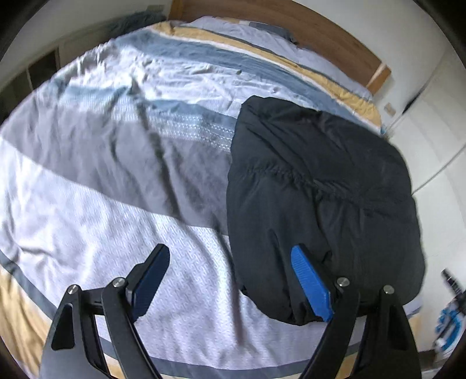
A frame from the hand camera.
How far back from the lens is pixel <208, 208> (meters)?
Looks like 0.247 m.
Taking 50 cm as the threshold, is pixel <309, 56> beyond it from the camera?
Yes
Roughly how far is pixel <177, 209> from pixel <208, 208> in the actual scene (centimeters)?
I get 4.3 cm.
